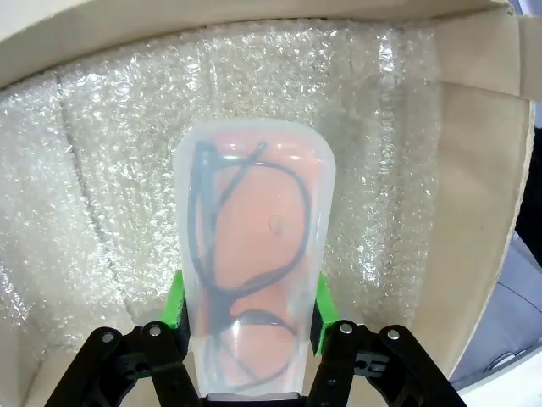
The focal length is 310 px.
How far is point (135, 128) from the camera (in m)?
0.163
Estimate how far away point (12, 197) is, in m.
0.168
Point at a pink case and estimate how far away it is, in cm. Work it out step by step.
Location: (255, 255)
Edges: (183, 258), (322, 258)
Size in the image = 322 - 183 = 139 px
Real size ≈ 5.4 cm
Distance = focal length * real size / size in the image = 310 * 5.4 / 139 = 12.0 cm
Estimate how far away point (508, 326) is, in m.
1.659
